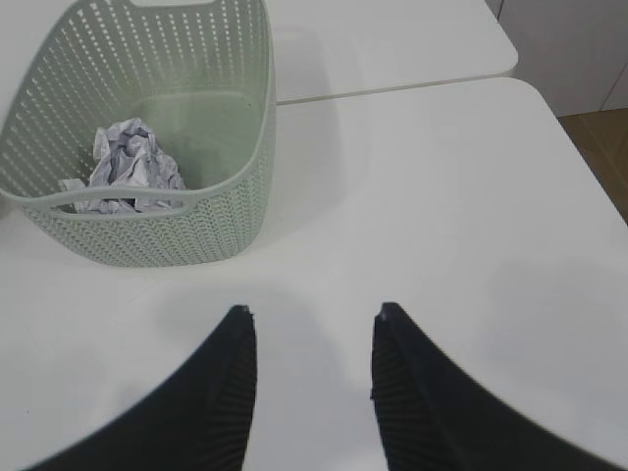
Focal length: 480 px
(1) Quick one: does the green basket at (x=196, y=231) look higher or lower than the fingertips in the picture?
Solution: Higher.
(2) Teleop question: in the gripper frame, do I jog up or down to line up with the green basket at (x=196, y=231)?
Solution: Down.
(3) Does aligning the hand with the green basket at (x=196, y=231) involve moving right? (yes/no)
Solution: No.
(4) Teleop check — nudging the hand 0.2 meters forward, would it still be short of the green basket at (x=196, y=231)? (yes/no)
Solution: No.
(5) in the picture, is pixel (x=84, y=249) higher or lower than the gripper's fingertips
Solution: Higher.
